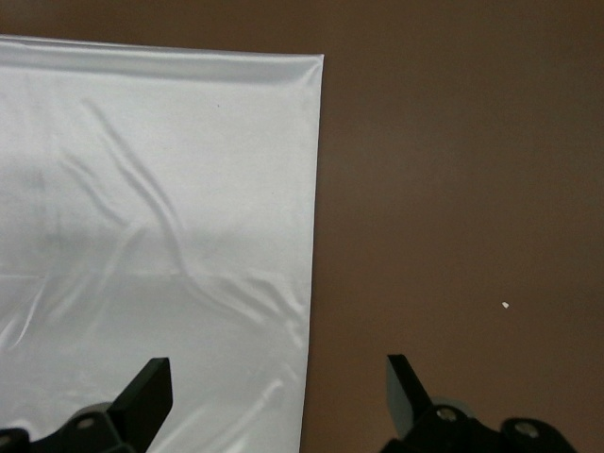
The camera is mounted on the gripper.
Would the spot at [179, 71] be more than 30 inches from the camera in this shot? no
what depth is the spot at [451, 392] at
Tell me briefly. Depth: 23 inches.
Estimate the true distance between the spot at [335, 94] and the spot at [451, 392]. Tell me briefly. My estimate is 19 inches.
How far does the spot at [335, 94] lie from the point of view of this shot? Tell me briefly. The depth is 21 inches.
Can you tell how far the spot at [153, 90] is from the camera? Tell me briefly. 21 inches, roughly.
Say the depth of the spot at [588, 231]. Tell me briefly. The depth is 22 inches.
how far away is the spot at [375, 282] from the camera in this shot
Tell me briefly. 22 inches from the camera.
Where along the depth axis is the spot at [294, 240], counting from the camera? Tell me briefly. Roughly 22 inches from the viewpoint.
